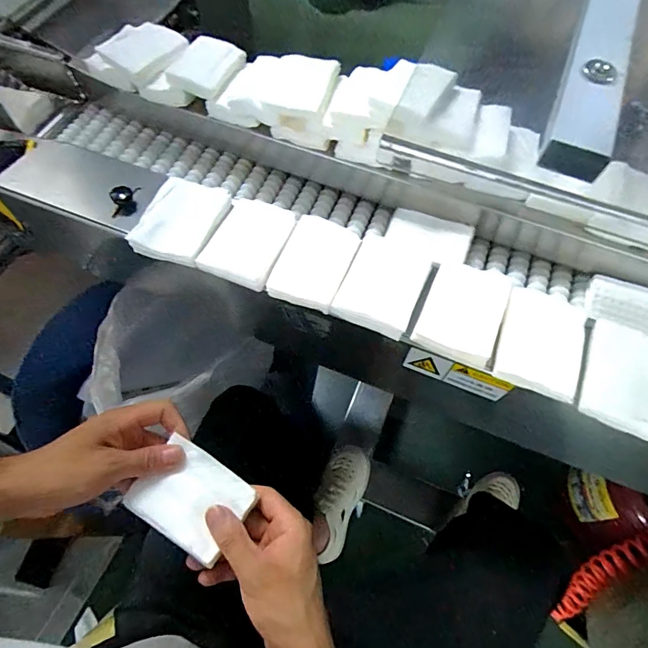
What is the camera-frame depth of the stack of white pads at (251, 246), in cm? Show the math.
Opposite edges: (266, 203), (228, 280)
Real size parallel to the image plane ~ 9.2 cm
Apparent size = sqrt((266 - 228)**2 + (280 - 203)**2) = 86 px
Focal length ~ 420 px
Distance = focal length * real size / apparent size = 420 * 9.2 / 86 = 44.9 cm
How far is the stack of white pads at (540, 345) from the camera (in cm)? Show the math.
Opposite edges: (556, 298), (532, 391)
Real size parallel to the image plane ~ 9.2 cm
Apparent size = sqrt((556 - 532)**2 + (391 - 298)**2) = 96 px
Distance = focal length * real size / apparent size = 420 * 9.2 / 96 = 40.2 cm
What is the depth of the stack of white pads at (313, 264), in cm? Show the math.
Opposite edges: (332, 221), (293, 304)
Real size parallel to the image plane ~ 9.3 cm
Apparent size = sqrt((332 - 293)**2 + (304 - 221)**2) = 92 px
Distance = focal length * real size / apparent size = 420 * 9.3 / 92 = 42.5 cm
